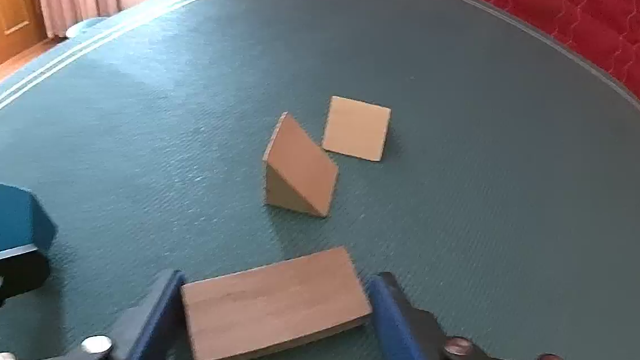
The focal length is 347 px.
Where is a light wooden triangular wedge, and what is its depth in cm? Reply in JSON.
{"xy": [299, 169], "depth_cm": 13.9}
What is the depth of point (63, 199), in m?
0.147
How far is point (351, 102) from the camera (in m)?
0.165
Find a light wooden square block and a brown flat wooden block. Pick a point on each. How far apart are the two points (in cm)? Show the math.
Light wooden square block: pixel (357, 128), depth ≈ 16.5 cm
Brown flat wooden block: pixel (276, 313), depth ≈ 10.5 cm
Offset in the image plane ≈ 7.9 cm
Depth offset = 16.5 − 10.5 = 6.0 cm
Distance = √(offset in the image plane² + depth offset²) = √(7.9² + 6.0²) = 9.9 cm
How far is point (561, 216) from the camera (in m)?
0.146
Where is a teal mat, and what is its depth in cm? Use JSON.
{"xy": [529, 198], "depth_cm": 15.4}
